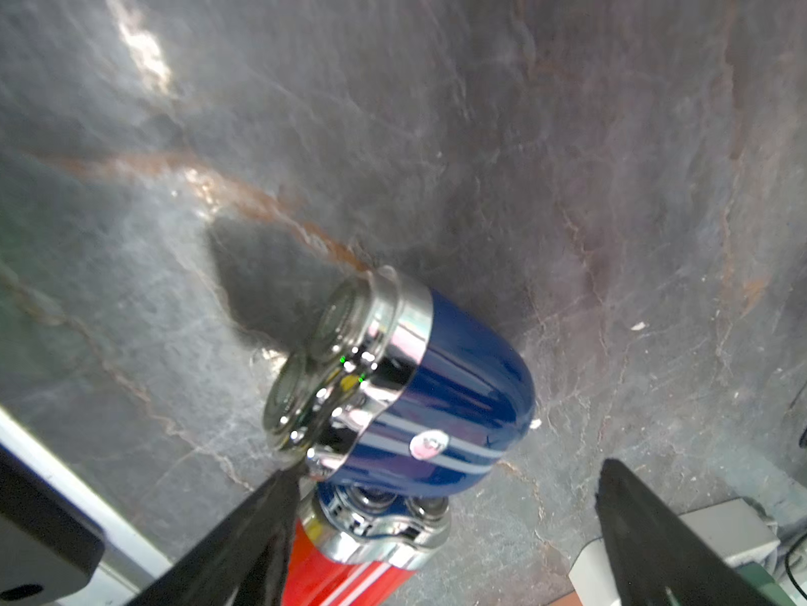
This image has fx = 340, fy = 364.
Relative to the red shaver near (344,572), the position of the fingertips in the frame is higher.
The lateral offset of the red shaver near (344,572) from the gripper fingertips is 3.0 cm left.
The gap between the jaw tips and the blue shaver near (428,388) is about 3.8 cm.
